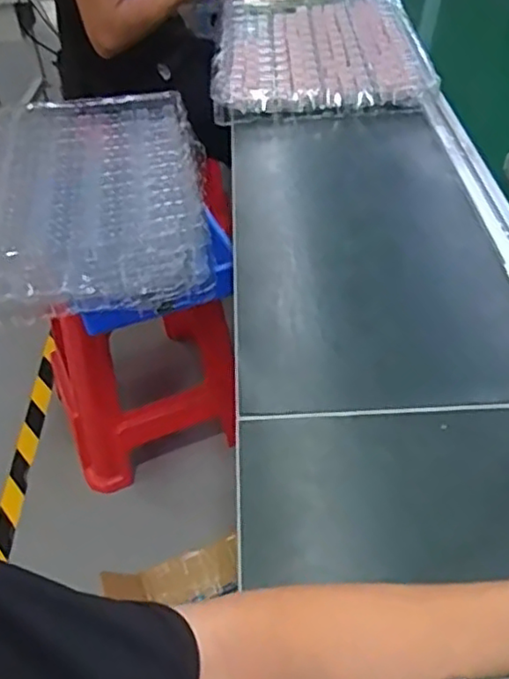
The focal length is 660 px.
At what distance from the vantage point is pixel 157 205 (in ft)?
3.53

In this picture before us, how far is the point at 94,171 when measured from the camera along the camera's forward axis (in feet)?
3.76

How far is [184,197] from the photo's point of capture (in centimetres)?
105.2

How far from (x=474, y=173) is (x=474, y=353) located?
0.35m

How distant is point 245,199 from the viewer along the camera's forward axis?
0.92m

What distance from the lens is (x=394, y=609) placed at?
1.214 feet

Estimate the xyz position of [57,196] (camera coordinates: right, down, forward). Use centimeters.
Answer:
(-32.9, -23.8, 108.0)

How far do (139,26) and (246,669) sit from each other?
147.0cm

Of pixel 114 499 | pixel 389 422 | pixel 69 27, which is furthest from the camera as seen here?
pixel 69 27

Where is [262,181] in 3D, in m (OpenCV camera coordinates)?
(0.012, -0.229, 0.955)

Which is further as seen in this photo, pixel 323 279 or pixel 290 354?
pixel 323 279

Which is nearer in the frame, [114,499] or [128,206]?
[128,206]

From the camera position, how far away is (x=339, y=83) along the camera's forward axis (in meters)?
1.13

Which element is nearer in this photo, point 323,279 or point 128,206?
point 323,279

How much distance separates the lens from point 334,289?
29.15 inches

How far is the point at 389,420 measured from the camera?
1.913 feet

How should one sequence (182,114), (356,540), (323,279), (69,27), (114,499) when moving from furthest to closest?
(69,27) > (114,499) > (182,114) > (323,279) > (356,540)

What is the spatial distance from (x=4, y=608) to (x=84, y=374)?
103.9 cm

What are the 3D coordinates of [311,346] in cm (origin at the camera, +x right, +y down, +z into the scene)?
(5.8, 0.7, 67.5)

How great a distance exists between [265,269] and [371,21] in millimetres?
834

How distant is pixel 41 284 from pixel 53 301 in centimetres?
2.9

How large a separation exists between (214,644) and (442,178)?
2.329 feet

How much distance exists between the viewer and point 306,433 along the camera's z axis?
0.57 meters
